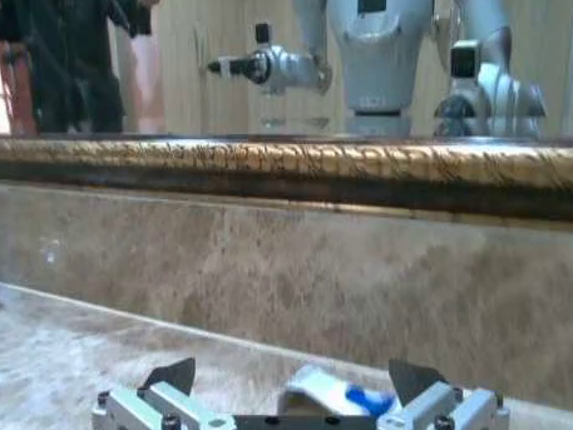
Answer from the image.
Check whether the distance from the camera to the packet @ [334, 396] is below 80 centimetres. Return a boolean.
True

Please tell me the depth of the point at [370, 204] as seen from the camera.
About 38.8 centimetres.

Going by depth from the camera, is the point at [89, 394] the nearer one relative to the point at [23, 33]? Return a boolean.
True

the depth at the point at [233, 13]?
About 255.9 centimetres.

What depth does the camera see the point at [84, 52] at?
About 148.5 centimetres.

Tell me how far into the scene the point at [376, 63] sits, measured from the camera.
About 108.6 centimetres.

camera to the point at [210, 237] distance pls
About 46.2 centimetres.

